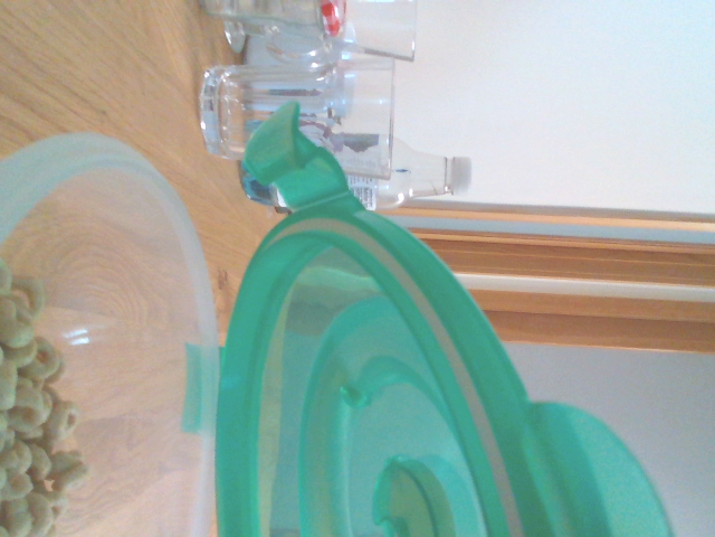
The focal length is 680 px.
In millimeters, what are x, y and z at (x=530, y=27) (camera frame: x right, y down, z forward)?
(229, -315, 915)

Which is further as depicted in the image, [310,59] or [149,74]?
[310,59]

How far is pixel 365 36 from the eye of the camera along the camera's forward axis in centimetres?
54.9

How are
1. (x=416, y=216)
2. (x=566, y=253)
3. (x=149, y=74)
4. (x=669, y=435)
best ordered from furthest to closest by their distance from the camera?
(x=669, y=435) > (x=566, y=253) > (x=416, y=216) > (x=149, y=74)

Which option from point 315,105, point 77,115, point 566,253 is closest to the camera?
point 77,115

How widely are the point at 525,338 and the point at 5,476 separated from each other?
6.038ft

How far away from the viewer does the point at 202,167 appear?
0.50 m

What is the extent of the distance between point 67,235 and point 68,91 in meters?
0.06

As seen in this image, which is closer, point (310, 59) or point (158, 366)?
point (158, 366)

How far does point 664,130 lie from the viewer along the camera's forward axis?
105.3cm

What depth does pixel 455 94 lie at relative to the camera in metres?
1.02

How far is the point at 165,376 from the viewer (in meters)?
0.44

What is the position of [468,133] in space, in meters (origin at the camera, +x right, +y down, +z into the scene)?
(0.176, -0.207, 1.091)

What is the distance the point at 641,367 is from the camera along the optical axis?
1.96m

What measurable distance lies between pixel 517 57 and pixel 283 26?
20.78 inches

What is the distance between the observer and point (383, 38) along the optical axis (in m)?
0.55

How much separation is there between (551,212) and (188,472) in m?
0.97

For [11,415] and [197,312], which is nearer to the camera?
[11,415]

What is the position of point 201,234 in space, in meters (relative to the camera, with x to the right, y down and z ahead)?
(-0.116, -0.021, 0.501)

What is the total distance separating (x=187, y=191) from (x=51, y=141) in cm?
17.5

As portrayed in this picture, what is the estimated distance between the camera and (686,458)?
195.7 cm

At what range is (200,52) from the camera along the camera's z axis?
48.6 centimetres

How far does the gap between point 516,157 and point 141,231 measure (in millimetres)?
854
